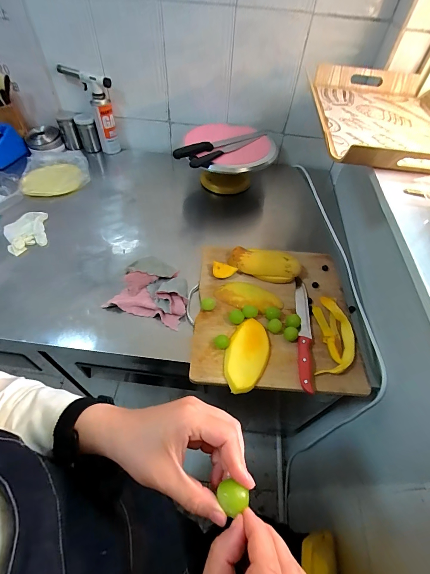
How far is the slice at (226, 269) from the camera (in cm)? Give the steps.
Edge pixels: (212, 266), (236, 271)
Actual size parallel to the image plane ≈ 6.1 cm
Size in pixels = √((236 - 212)² + (271 - 266)²) = 25 px
Focal length ≈ 280 px
Distance = focal length · actual size / size in pixels = 280 · 6.1 / 25 = 68.3 cm
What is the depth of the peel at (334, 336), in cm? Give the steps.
Edge pixels: (332, 298), (335, 374)
Actual size parallel to the image plane ≈ 16.0 cm
Size in pixels = √((335 - 332)² + (374 - 298)²) = 76 px
Distance = focal length · actual size / size in pixels = 280 · 16.0 / 76 = 58.9 cm
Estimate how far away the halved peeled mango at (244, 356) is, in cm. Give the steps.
Edge pixels: (260, 323), (232, 392)
Actual size parallel to the image plane ≈ 14.7 cm
Size in pixels = √((260 - 232)² + (392 - 323)²) = 74 px
Distance = focal length · actual size / size in pixels = 280 · 14.7 / 74 = 55.6 cm
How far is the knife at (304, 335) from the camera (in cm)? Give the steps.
Edge pixels: (302, 281), (307, 392)
Actual size parallel to the image plane ≈ 23.3 cm
Size in pixels = √((307 - 302)² + (392 - 281)²) = 111 px
Distance = focal length · actual size / size in pixels = 280 · 23.3 / 111 = 58.8 cm
